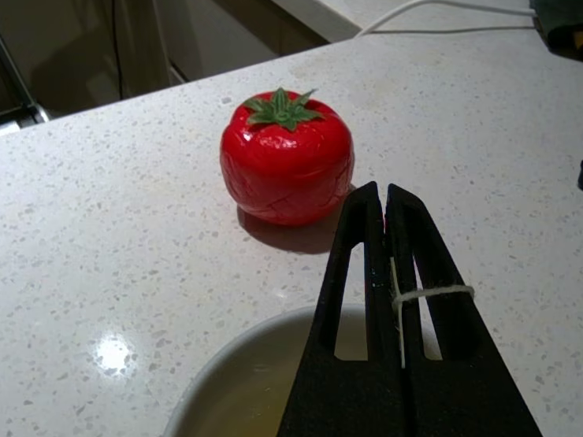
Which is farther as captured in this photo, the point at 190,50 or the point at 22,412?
the point at 190,50

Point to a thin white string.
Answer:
[454, 289]

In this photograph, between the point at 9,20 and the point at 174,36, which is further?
the point at 9,20

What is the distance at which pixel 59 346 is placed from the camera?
258mm

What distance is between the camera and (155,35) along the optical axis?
1293 mm

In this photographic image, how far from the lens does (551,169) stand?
342 mm

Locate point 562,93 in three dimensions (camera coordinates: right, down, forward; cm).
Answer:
(23.1, -10.7, 41.8)

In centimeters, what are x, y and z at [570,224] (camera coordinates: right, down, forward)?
(17.4, 0.3, 30.4)

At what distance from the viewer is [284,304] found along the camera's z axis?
270 millimetres

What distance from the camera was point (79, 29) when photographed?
1519 millimetres

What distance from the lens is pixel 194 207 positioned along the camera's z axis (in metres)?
0.33

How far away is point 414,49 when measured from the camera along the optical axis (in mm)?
471

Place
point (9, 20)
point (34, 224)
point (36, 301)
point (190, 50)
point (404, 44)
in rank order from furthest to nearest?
point (9, 20), point (190, 50), point (404, 44), point (34, 224), point (36, 301)

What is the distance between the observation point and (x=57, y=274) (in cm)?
29.1

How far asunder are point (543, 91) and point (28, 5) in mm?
1419

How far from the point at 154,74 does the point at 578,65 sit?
119.3 cm

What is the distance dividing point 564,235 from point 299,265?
16.1cm

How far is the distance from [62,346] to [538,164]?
1.030ft
